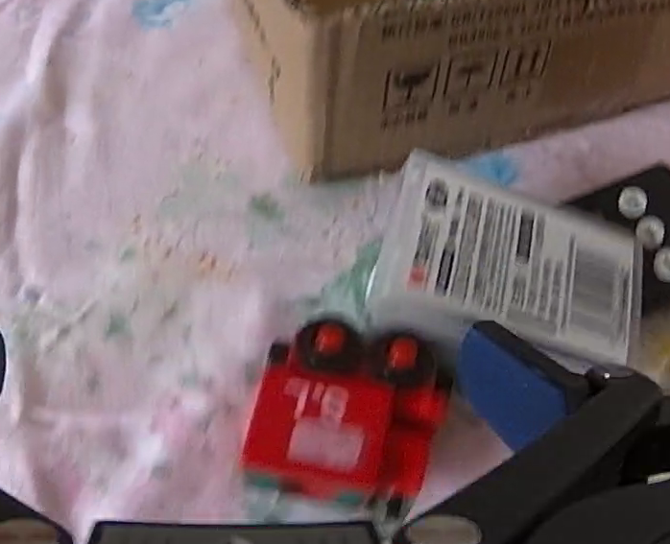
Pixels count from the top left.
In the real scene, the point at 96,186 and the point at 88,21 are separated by 113 mm, point to point.
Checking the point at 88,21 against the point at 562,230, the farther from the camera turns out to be the point at 88,21.
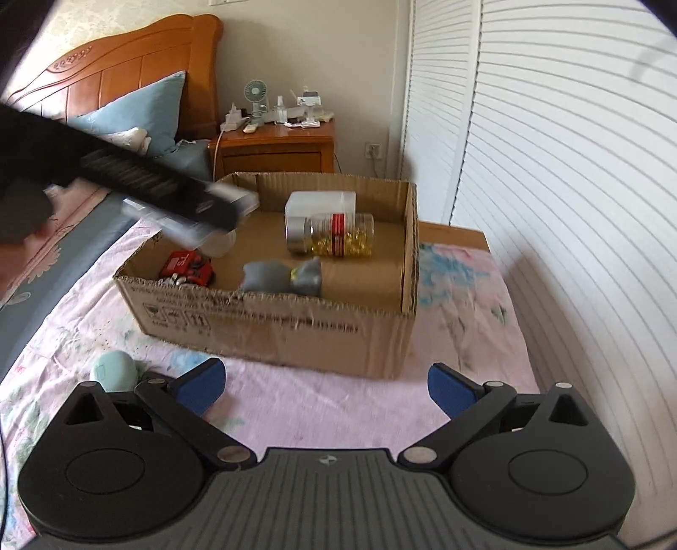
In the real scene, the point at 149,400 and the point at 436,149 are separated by 1037 mm, point to point.
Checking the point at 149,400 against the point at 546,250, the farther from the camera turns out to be the point at 546,250.
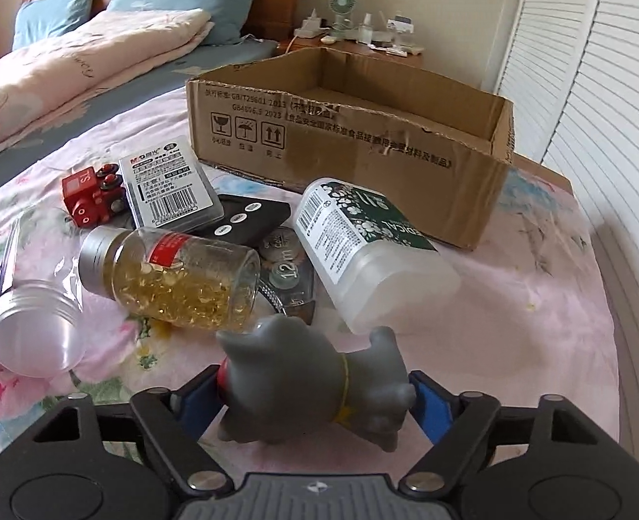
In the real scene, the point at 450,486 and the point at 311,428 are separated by 71 mm, point to point.
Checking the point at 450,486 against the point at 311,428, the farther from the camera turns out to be the point at 311,428.
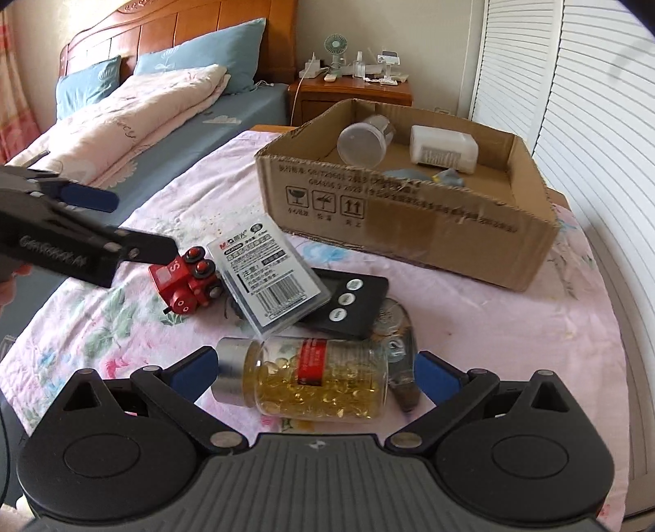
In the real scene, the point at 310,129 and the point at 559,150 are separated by 572 mm, point to point.
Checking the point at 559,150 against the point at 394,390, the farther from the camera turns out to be the point at 559,150.
